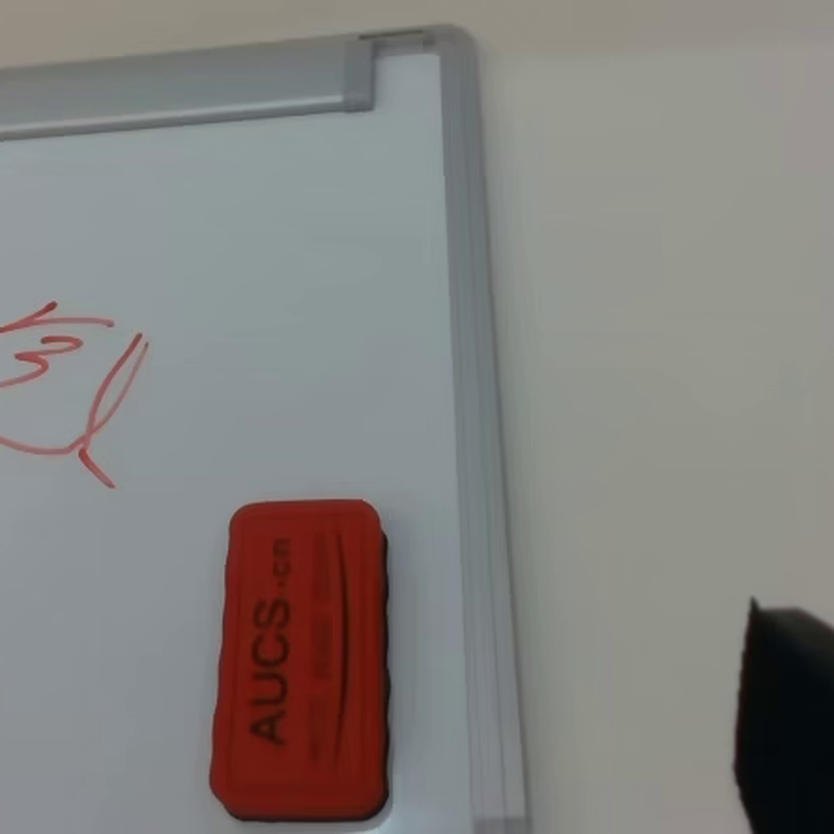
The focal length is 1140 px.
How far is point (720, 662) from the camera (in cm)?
39.4
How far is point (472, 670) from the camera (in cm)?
39.7
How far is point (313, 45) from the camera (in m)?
0.580
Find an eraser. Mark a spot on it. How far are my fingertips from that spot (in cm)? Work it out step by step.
Where the fingertips would meet: pixel (331, 672), depth ≈ 12.0 cm
Eraser: pixel (298, 655), depth ≈ 39.2 cm
Forward = object depth - fingertip depth = 39.2 - 12.0 = 27.2 cm
Right of the fingertips ≈ -0.6 cm
Down from the fingertips ≈ 6.2 cm
Total distance = √(forward² + right² + down²) = √(27.2² + (-0.6)² + 6.2²) = 27.9 cm
